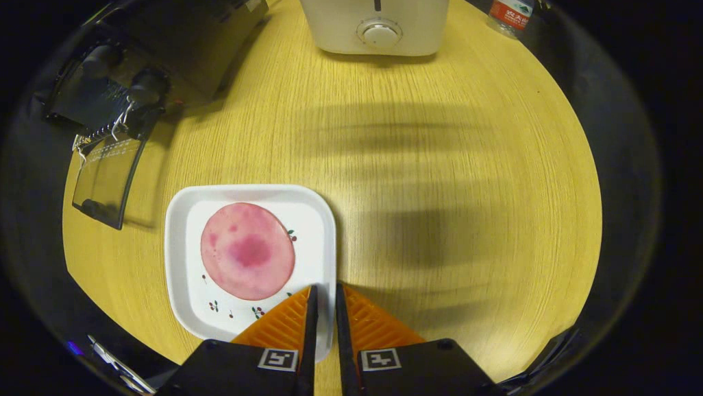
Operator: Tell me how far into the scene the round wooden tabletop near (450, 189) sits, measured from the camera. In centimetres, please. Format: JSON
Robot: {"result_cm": 15.1}
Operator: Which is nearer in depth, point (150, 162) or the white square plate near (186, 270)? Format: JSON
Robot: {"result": "white square plate near (186, 270)"}
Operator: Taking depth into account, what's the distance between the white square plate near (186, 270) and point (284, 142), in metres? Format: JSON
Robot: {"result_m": 0.158}
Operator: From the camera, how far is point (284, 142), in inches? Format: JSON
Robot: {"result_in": 6.5}
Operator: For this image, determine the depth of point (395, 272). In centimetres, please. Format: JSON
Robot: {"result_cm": 14.2}
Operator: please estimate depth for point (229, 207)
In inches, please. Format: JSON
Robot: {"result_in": 6.1}
